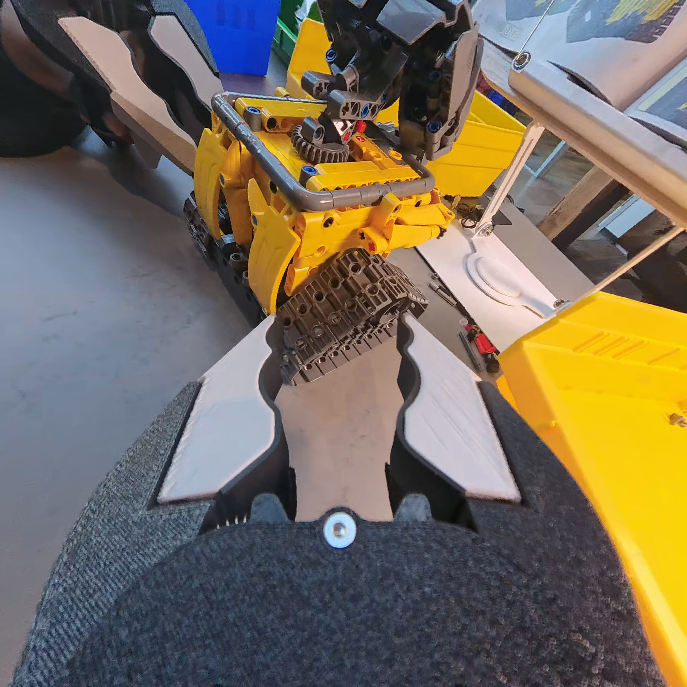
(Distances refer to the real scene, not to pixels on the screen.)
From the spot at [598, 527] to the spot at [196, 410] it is 95 millimeters.
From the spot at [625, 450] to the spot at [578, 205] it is 2406 millimeters.
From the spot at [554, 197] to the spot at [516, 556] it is 4128 millimeters.
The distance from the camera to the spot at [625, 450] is 257 millimeters.
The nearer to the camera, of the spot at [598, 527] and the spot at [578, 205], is the spot at [598, 527].
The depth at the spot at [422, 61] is 126 millimeters.
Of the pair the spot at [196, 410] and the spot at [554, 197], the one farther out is the spot at [554, 197].
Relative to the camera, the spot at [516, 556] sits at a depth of 51 millimeters.
